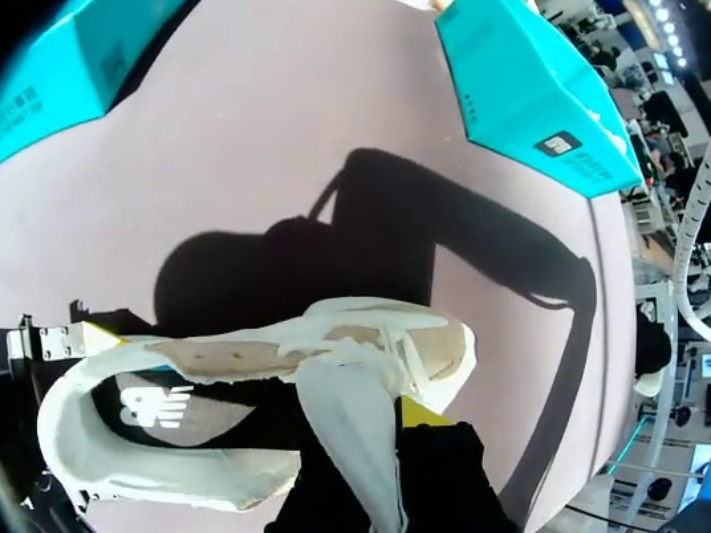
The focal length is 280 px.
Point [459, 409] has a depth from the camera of 23.4 centimetres.
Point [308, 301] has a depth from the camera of 20.7 centimetres.
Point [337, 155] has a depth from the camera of 23.5 centimetres.
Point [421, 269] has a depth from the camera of 24.4 centimetres.
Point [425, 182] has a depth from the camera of 26.2 centimetres.
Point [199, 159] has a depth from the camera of 19.4 centimetres.
